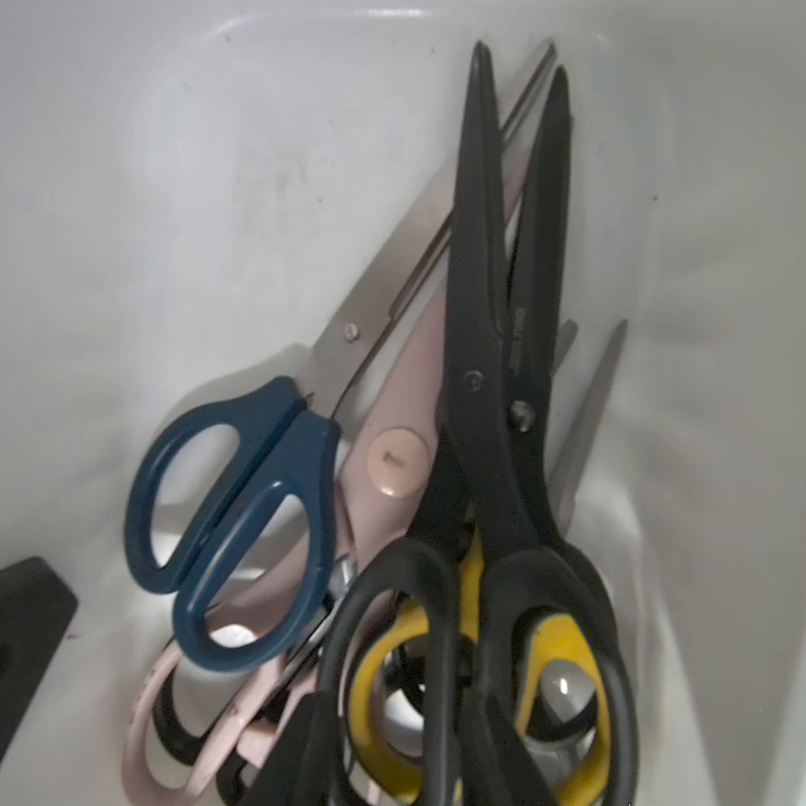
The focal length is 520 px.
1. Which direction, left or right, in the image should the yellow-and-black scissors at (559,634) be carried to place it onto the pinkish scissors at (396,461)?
left
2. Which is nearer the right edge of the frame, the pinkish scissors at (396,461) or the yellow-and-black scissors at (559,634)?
the yellow-and-black scissors
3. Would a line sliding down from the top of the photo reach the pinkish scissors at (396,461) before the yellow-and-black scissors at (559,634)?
yes
